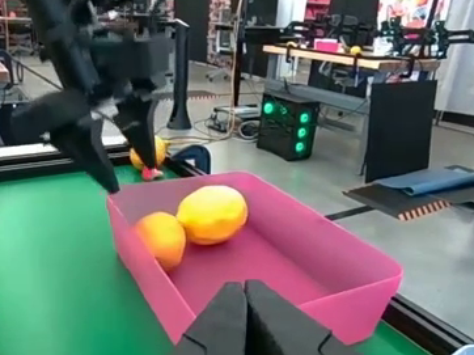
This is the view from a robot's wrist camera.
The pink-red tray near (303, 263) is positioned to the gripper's right.
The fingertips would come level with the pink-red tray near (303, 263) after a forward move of 12.2 inches.
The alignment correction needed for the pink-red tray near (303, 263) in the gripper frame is 4.0 inches to the right and 5.3 inches down.
